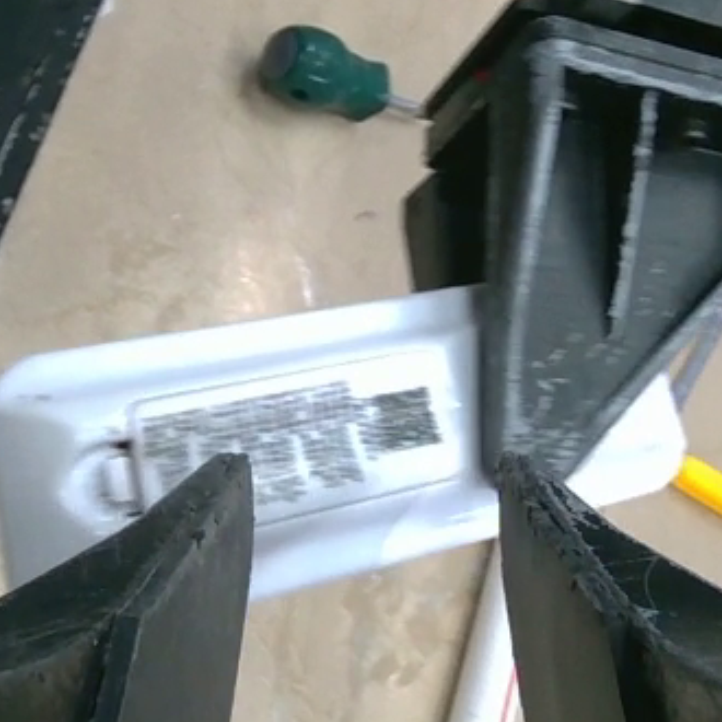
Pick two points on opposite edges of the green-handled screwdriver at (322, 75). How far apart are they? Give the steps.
True span ~ 6.4 cm
Edge pixels: (264, 46), (390, 109)
Span in pixels = sqrt((390 - 264)**2 + (109 - 46)**2) = 141 px
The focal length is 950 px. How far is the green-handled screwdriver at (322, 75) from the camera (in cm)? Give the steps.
Depth = focal length * true span / span in pixels = 950 * 6.4 / 141 = 43.1 cm
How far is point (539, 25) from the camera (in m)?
0.176
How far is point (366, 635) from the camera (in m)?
0.377
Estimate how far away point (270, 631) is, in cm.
35.2
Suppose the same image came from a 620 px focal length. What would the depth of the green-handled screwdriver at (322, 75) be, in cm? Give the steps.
Depth = focal length * true span / span in pixels = 620 * 6.4 / 141 = 28.1 cm
